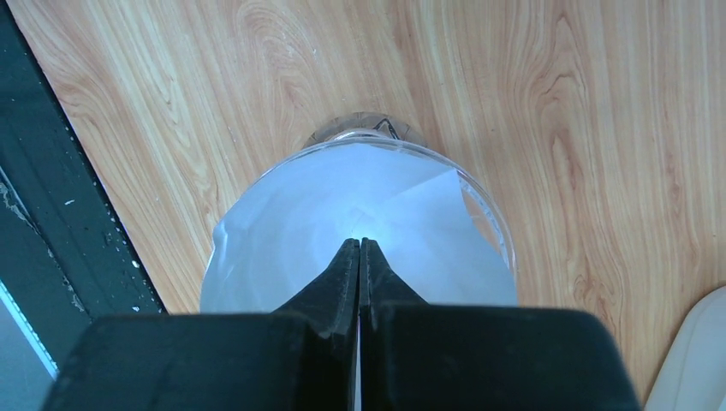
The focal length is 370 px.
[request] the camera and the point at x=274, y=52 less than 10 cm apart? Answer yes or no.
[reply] no
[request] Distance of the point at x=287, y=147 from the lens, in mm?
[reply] Depth: 286 mm.
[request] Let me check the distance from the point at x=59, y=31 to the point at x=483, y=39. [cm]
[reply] Around 30.6 cm.
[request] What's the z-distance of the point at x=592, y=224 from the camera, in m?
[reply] The camera is 0.301 m from the point at x=592, y=224.
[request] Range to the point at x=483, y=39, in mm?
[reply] About 262 mm.
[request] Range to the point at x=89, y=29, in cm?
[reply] About 26.3 cm from the camera.
